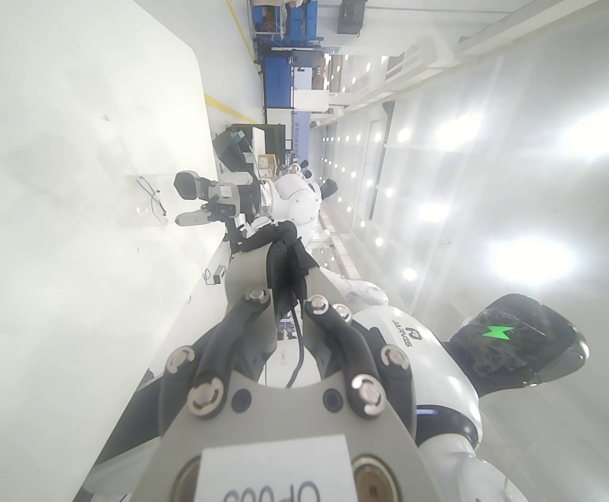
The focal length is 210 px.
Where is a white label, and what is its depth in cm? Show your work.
Location: (311, 469)
Edges: (200, 468), (351, 468)
Size in pixels = 351 - 200 = 151 px
Real size ~ 3.5 cm
Depth = focal length * real size / size in pixels = 210 * 3.5 / 151 = 4.9 cm
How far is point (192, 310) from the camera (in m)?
2.155
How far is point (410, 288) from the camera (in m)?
5.476
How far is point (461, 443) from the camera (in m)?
0.373
